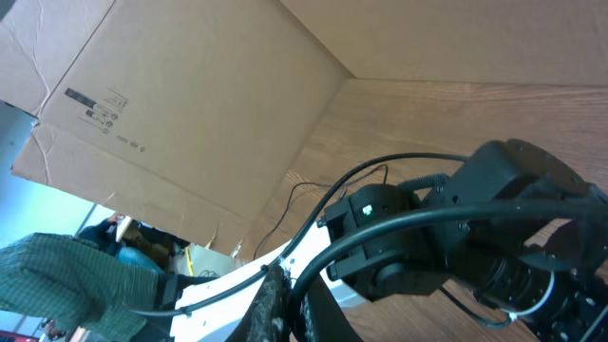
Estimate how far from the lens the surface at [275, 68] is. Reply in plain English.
The estimated depth of the surface at [275, 68] from the camera is 0.978 meters.
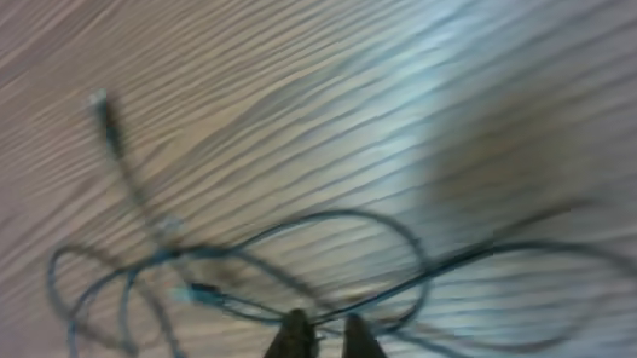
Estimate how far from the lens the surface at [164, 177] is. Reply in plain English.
The estimated depth of the surface at [164, 177] from the camera is 0.255 meters.
